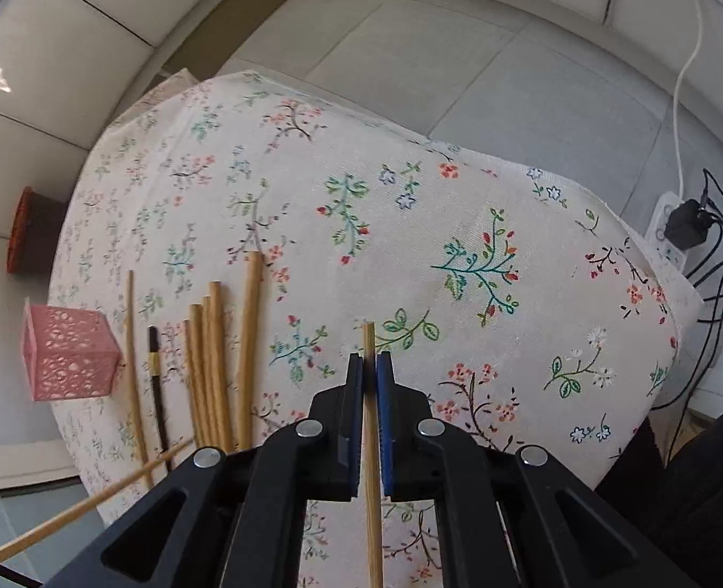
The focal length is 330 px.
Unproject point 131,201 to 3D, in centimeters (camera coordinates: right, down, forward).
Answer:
(-24.5, -9.5, 27.5)

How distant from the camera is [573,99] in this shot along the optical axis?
0.361m

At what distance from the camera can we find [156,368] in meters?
0.234

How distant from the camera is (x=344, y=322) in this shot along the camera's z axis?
0.585 ft

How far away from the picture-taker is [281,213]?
19.9cm

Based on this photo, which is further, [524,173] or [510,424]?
[524,173]

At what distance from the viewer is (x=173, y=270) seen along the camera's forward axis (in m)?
0.235

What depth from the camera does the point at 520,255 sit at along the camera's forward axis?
0.147 meters

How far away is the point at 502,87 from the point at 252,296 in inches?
18.76

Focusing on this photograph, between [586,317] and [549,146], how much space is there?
1.192 ft

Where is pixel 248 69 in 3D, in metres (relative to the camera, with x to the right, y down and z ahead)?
(-0.269, -0.519, 0.600)

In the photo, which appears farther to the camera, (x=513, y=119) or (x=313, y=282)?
(x=513, y=119)

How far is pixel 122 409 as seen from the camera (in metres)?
0.258

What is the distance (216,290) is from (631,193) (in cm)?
50.9

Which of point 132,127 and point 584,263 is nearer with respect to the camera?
point 584,263

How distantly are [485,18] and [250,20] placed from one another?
2.066ft

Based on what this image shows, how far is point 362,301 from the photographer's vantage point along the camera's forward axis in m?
0.176

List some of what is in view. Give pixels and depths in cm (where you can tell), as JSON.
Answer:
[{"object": "floral tablecloth", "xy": [429, 172], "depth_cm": 16.6}, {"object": "pink perforated basket", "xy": [70, 359]}, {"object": "wooden chopstick", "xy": [373, 518]}]
